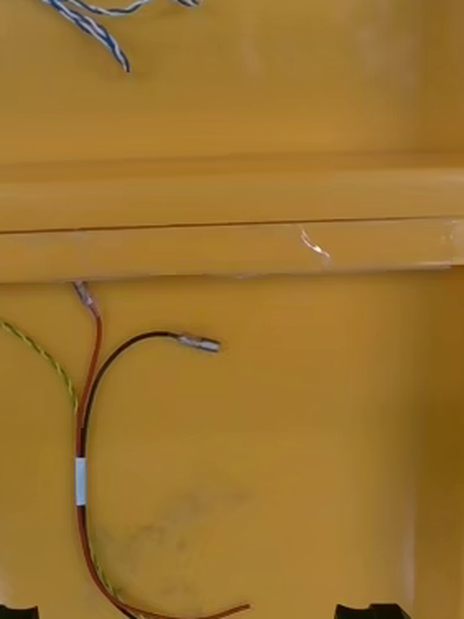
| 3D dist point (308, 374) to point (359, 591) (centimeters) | 11 |
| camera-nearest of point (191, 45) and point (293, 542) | point (191, 45) |
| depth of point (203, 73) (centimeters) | 25 |
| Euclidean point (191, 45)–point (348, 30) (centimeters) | 6 |
